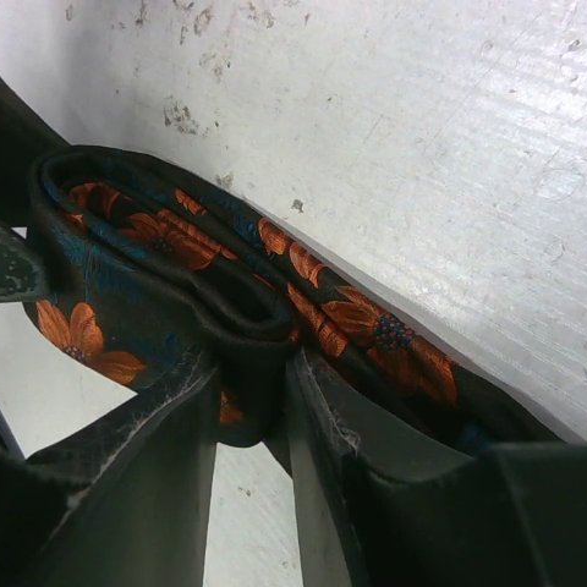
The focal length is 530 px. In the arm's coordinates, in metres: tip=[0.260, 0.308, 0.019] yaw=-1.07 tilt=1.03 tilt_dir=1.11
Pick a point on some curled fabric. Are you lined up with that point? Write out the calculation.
Curled fabric: pixel (184, 278)
Spot straight below the gripper: (289, 350)
Error right in the image ~ -0.013 m
Error up in the image ~ 0.022 m
Image right, in the arm's axes = (cos(yaw), sin(yaw)) = (cos(-1.07), sin(-1.07)) = (0.480, -0.877)
Image up, in the arm's axes = (-sin(yaw), cos(yaw)) = (0.877, 0.480)
Move = error right * image right + error up * image up = -0.013 * (0.480, -0.877) + 0.022 * (0.877, 0.480) = (0.013, 0.022) m
Target = tip + move = (0.260, 0.308) + (0.013, 0.022) = (0.273, 0.330) m
Distance to move = sqrt(0.013**2 + 0.022**2) = 0.026 m
Lined up (within 0.02 m)? 0.026 >= 0.02, so no
